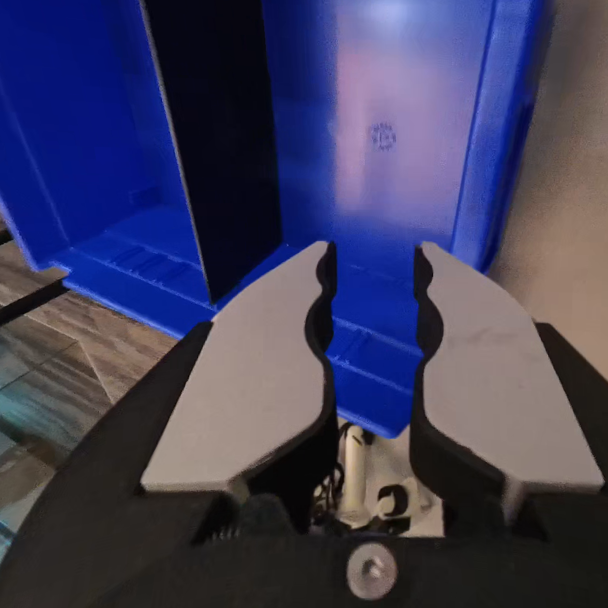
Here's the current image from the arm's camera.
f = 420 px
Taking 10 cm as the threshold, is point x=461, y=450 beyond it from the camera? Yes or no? no
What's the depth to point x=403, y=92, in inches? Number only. 7.9
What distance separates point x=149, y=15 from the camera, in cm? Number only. 17.7
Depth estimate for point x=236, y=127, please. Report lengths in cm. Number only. 23.5
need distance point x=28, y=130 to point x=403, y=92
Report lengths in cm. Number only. 23.6
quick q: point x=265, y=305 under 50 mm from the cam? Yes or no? no
